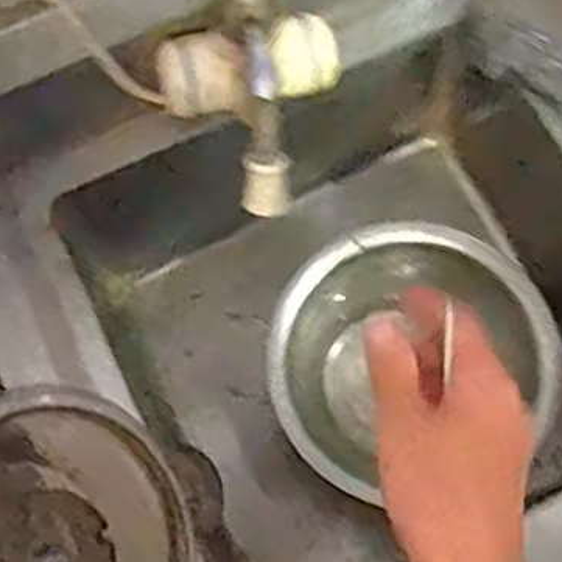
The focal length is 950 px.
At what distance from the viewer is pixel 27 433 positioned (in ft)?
1.582

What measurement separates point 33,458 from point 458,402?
0.707ft

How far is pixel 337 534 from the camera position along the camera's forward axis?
965 mm

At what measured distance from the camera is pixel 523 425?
0.441 meters

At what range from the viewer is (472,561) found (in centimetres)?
41.7

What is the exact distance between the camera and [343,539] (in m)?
0.962

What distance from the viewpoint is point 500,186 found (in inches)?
41.53

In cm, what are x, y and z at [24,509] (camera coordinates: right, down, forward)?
(-13.0, 11.6, 48.2)

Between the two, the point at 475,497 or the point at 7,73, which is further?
the point at 7,73

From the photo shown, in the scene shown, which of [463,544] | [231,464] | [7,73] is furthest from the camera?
[231,464]

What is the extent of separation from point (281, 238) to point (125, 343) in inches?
8.02

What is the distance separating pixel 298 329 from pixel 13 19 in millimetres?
371

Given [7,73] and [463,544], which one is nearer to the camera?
[463,544]

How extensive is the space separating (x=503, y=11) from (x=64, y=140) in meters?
0.413

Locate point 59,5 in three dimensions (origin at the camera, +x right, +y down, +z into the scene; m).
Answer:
(-0.169, -0.211, 0.730)

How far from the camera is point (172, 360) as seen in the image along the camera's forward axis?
1.021 m

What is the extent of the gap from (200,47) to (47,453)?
14.83 inches

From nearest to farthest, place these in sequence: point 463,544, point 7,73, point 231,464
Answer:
point 463,544, point 7,73, point 231,464

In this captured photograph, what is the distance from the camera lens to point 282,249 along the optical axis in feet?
3.447

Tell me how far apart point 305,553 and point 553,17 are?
0.573 metres

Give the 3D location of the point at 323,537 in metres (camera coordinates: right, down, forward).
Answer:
(0.043, 0.262, 0.969)

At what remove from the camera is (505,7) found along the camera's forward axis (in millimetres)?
865
